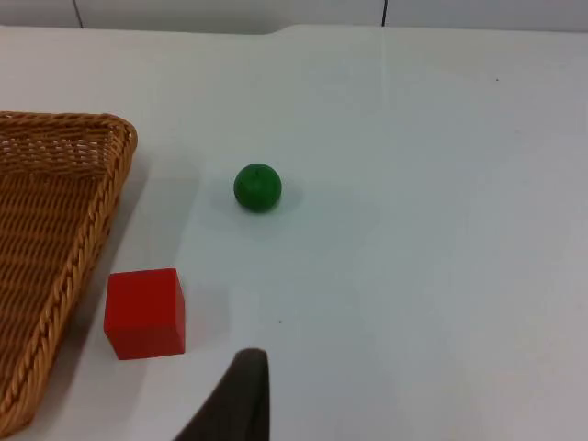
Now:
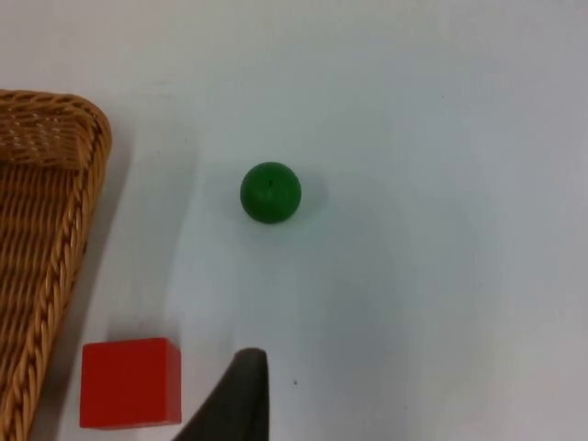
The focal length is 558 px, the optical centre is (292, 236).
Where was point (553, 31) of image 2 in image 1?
[470, 90]
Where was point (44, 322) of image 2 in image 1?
[81, 250]
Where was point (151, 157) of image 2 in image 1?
[163, 174]
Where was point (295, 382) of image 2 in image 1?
[280, 321]
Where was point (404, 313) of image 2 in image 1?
[368, 271]
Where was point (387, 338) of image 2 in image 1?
[355, 288]
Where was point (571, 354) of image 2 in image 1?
[505, 294]
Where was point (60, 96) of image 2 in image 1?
[98, 116]
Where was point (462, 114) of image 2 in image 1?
[405, 141]
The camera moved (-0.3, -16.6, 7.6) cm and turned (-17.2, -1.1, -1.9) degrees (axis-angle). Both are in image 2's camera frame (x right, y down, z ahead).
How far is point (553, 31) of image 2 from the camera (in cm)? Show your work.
Match in image 1: (470, 90)
Lens distortion: small
Without the rotation = (470, 90) rotated by (17.2, 1.1, 1.9) degrees = (516, -105)
Disparity in y = -105 - 31 = -136 px
Pixels from centre = -105 - 236 = -341 px
Depth = (focal length × move down - pixels from centre × move ahead) / disparity = (558 × (-16.6) - (-341) × 7.6) / (-136) = (-9262.8 - (-2591.6)) / (-136) = -6671.2 / (-136) = 49.1 cm
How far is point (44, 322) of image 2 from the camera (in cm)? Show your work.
Match in image 1: (81, 250)
Lens distortion: small
Without the rotation = (81, 250) rotated by (17.2, 1.1, 1.9) degrees = (87, 72)
Disparity in y = 72 - 322 = -250 px
Pixels from centre = 72 - 236 = -164 px
Depth = (focal length × move down - pixels from centre × move ahead) / disparity = (558 × (-16.6) - (-164) × 7.6) / (-250) = (-9262.8 - (-1246.4)) / (-250) = -8016.4 / (-250) = 32.1 cm
